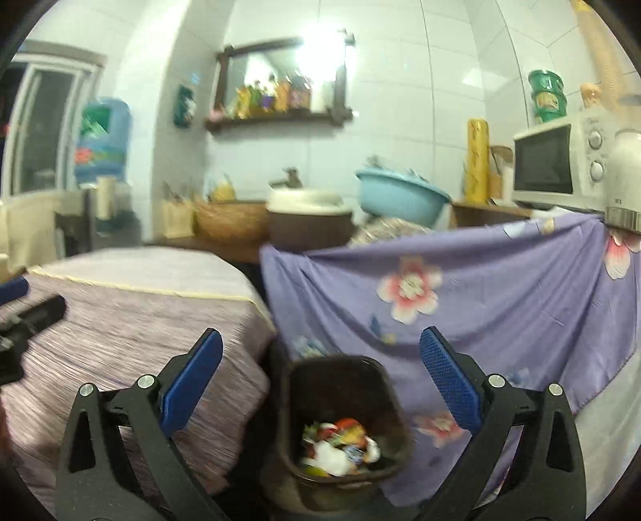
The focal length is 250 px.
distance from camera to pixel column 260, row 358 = 38.6 cm.
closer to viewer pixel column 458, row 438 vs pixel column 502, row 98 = Pixel column 458, row 438.
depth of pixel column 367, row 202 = 81.1 cm.
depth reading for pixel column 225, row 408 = 24.1 cm.
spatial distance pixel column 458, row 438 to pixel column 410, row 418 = 15.0 cm.
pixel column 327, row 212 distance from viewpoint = 68.4 cm.
